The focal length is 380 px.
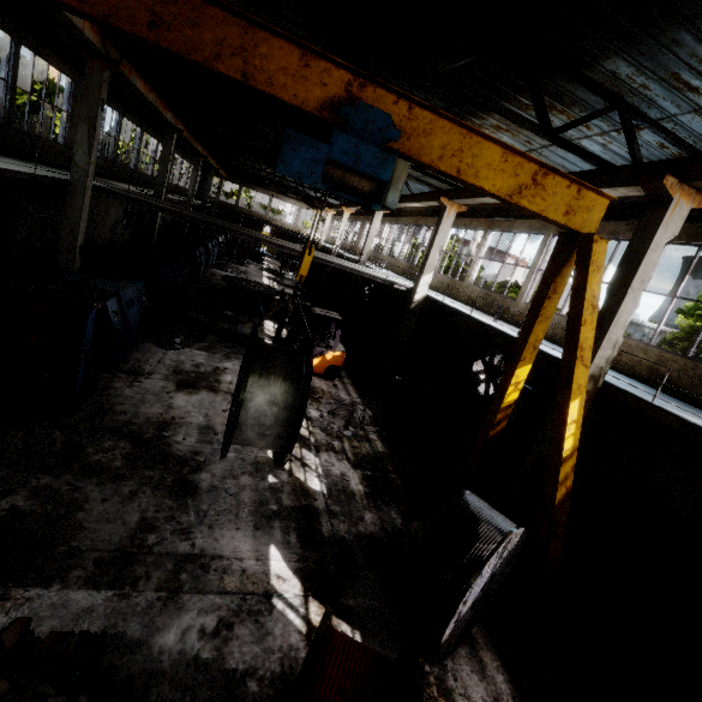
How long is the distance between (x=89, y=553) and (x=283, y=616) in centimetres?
276

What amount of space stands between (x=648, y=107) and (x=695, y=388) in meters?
6.09

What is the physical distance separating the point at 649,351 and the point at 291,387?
30.2ft

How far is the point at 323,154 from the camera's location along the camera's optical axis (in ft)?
16.0

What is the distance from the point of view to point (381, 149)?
16.4ft

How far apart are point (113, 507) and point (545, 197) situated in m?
8.44

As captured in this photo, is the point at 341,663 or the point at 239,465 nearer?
the point at 341,663

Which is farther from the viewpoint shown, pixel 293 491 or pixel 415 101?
pixel 293 491

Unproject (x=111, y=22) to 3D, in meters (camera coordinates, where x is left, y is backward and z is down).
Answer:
(2.62, -4.16, -3.60)

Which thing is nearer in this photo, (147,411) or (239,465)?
(239,465)

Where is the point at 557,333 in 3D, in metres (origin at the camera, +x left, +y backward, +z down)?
(-6.69, -12.26, -0.61)

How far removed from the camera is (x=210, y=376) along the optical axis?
11.6m

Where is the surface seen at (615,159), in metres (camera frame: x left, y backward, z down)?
(-7.42, -10.45, -5.41)

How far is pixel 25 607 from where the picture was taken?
4.53 meters

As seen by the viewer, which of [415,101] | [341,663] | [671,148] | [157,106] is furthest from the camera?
[157,106]

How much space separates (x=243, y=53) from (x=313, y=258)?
457 inches

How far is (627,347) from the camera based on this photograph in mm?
9974

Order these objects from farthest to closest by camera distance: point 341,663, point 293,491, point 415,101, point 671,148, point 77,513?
point 671,148
point 293,491
point 77,513
point 415,101
point 341,663

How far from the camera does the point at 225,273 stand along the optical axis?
29.1 meters

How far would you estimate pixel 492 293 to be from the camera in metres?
15.9

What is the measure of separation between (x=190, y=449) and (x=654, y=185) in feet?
33.3

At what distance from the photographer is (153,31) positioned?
4363 mm

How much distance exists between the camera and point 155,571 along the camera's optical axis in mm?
5401
